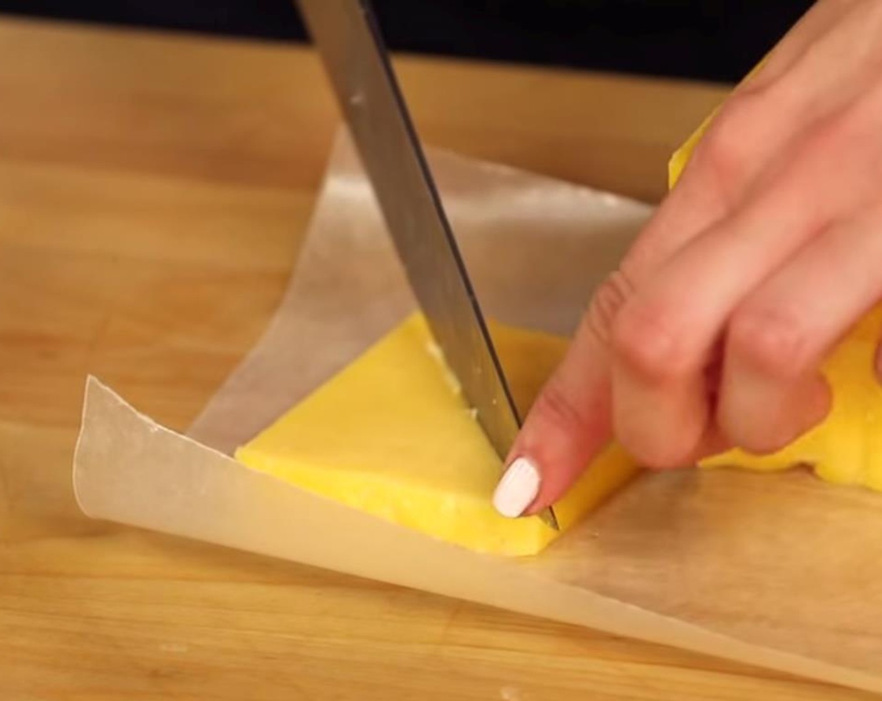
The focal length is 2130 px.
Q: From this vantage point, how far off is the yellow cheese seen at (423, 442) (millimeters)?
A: 507 mm
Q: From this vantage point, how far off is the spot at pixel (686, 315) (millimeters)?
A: 421 mm
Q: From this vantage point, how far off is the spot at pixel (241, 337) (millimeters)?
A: 569 mm
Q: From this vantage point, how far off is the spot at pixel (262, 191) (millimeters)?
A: 631 mm
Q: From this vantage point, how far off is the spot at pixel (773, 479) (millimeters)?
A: 498 mm
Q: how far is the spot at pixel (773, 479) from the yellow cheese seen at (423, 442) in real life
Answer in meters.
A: 0.083 m
